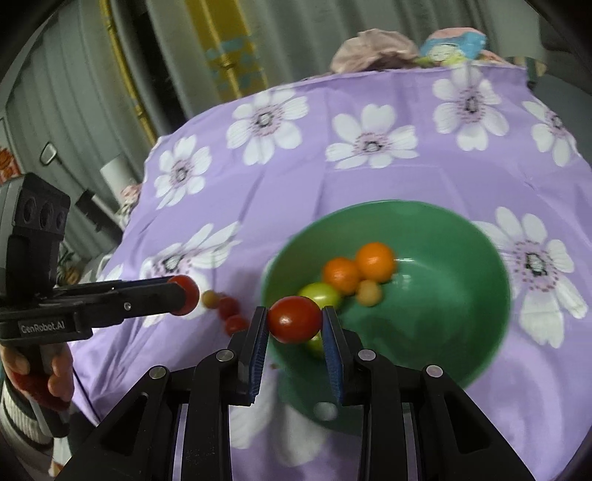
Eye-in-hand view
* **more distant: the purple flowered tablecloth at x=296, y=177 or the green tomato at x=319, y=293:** purple flowered tablecloth
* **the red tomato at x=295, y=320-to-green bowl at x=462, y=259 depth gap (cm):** 7.5
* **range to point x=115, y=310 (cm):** 9.2
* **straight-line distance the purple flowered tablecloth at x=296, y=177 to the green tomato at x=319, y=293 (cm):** 34.8
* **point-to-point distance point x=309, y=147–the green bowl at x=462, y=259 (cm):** 48.0
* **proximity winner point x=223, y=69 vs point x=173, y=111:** point x=223, y=69
